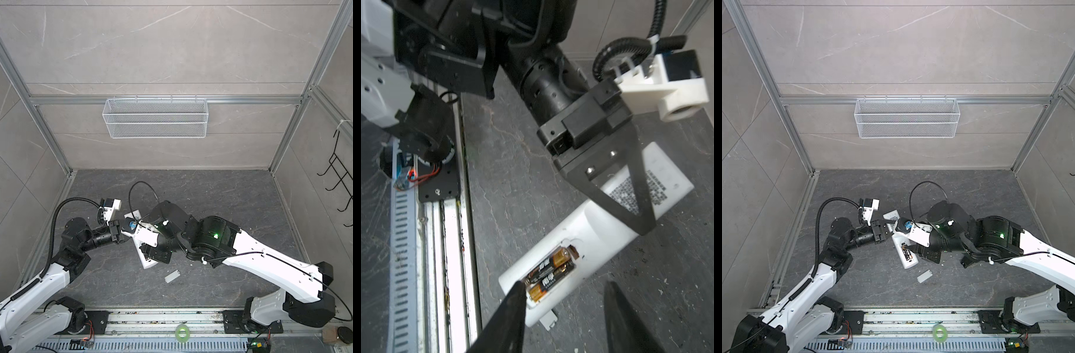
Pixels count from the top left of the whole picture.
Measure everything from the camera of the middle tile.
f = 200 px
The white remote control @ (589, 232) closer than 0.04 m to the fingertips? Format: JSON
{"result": false}
